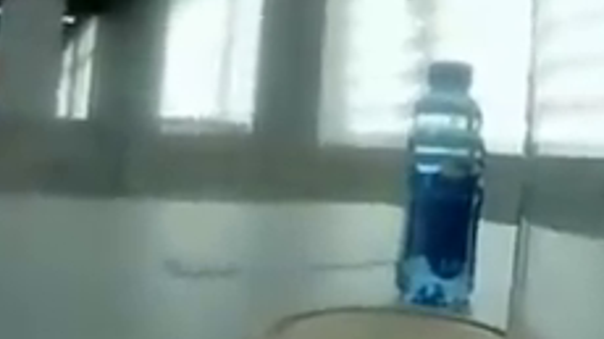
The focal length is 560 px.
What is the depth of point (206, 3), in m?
3.89
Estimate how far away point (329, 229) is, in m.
0.90
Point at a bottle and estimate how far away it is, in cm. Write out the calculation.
Pixel: (445, 143)
Edges: (407, 181), (480, 187)
Size in the image = sqrt((480 - 407)**2 + (187 - 181)**2) = 73 px
True size ~ 6.4 cm
Depth = focal length * true size / size in the image = 560 * 6.4 / 73 = 49.1 cm
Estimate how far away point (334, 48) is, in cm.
261.9
